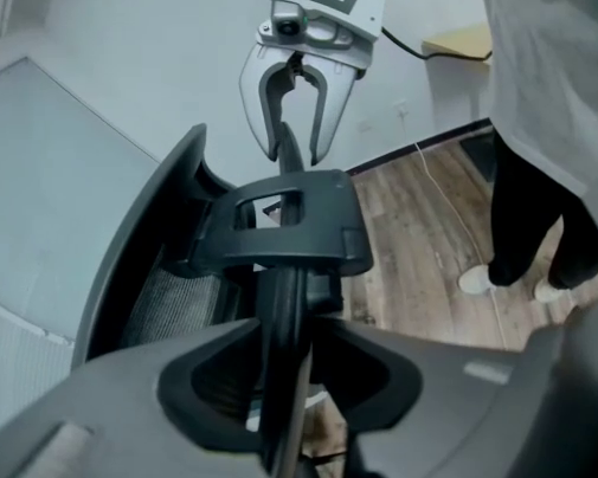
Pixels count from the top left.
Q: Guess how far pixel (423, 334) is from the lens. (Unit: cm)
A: About 78.2 centimeters.
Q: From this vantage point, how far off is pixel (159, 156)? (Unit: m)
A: It's roughly 0.901 meters from the lens.
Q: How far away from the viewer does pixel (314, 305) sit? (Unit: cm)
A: Approximately 9.8 centimeters.
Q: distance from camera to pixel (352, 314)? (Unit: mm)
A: 969 millimeters from the camera.
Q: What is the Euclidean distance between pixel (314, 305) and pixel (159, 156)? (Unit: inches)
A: They're about 53.3 inches apart.
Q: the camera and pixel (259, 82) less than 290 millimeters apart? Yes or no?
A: yes
